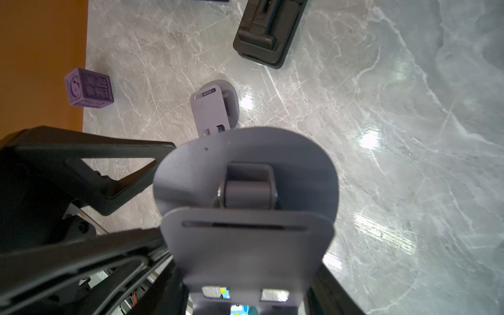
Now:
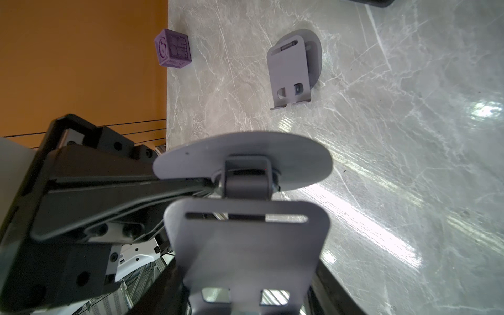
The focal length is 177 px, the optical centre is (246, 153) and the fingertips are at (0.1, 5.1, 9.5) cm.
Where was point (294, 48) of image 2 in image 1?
[213, 95]
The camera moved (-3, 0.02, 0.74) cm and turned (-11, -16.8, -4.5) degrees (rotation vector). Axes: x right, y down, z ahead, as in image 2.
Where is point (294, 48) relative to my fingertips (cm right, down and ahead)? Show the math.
In image 1: (213, 95)
Lens distortion: small
Corrected for the turn = (213, 95) rotated by (11, 16.8, 4.5) degrees = (271, 54)
Shift in x = 271 - 294 = -23 px
Pixels from centre = 271 - 246 = 25 px
Depth = (focal length × move right - pixels from centre × move ahead) / shift = (177 × (-3) - 25 × 0.74) / (-23) = (-531 - 18.5) / (-23) = -549.5 / (-23) = 23.9 cm
Right of the camera ≈ 6.5 cm
Down from the camera ≈ -13.2 cm
From the fingertips = (right, down, depth) - fingertips = (6.5, -13.2, 23.9) - (0.1, 5.1, 9.5) = (6.4, -18.3, 14.4) cm
Between the fingers? no
